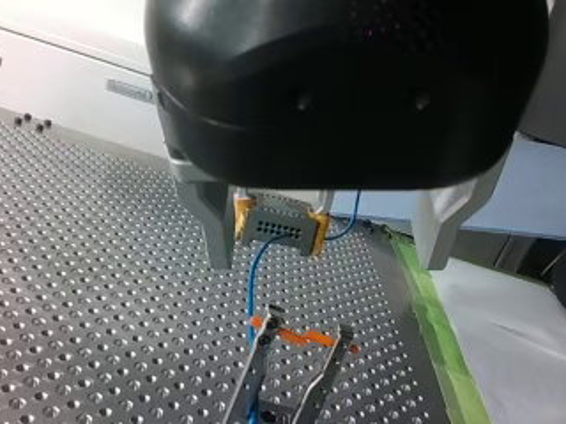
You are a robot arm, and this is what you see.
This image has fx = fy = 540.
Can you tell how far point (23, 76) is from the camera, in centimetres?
121.7
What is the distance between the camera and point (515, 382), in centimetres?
54.6
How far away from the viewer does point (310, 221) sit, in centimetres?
34.3
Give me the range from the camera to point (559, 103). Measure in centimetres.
124.2
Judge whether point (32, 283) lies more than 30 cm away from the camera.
yes
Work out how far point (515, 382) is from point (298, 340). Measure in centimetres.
44.9
